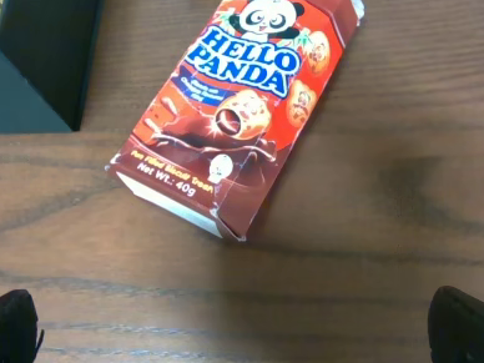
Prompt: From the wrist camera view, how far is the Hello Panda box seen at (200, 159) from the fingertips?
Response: 9.3 cm

